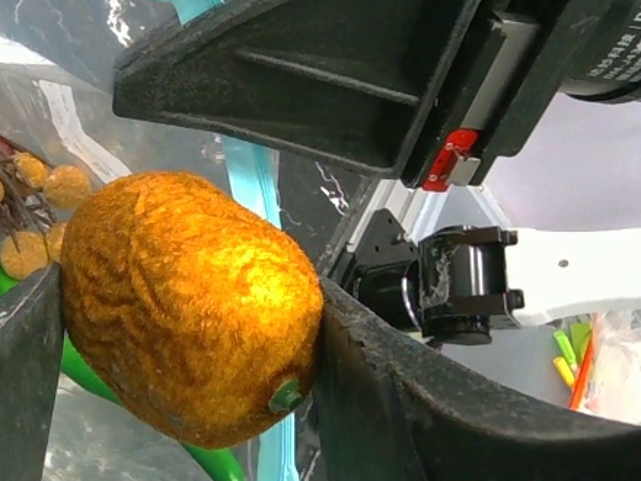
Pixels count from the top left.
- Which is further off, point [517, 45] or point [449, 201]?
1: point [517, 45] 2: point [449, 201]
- 2
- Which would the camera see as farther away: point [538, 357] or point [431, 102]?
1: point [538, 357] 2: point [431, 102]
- 1
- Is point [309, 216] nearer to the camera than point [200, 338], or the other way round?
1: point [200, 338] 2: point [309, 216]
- 1
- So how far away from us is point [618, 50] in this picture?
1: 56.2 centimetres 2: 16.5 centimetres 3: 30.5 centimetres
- 2
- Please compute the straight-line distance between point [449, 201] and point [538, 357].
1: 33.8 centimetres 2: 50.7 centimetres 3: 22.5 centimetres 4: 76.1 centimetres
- 3
